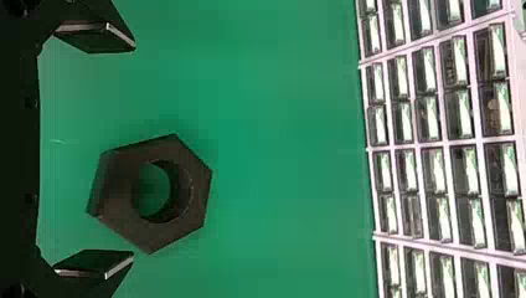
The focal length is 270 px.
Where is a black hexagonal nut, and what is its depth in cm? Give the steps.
Pixel: (151, 232)
Edges: (103, 154), (202, 223)
Apparent size = sqrt((202 - 103)^2 + (223 - 154)^2) = 121 px
Physical size: about 9.6 cm
Depth = focal length * physical size / apparent size = 270 * 9.6 / 121 = 21.4 cm
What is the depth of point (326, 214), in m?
0.424
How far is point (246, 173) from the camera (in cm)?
32.8
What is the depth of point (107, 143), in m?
0.235
